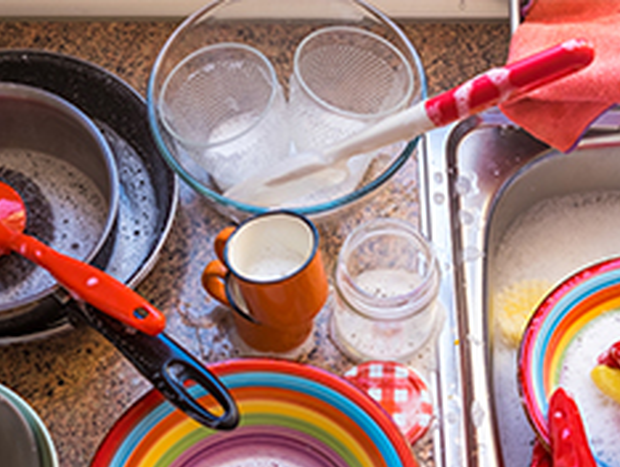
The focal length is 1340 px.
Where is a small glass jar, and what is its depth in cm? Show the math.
Pixel: (385, 293)
Edges: (380, 359), (390, 218)
Size in the image = sqrt((390 - 380)**2 + (359 - 218)**2) = 141 px
Real size ~ 9.6 cm
Distance from the camera = focal length * real size / size in the image = 1340 * 9.6 / 141 = 91.2 cm
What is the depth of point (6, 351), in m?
0.90
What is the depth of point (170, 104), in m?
0.91
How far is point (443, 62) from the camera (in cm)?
100.8
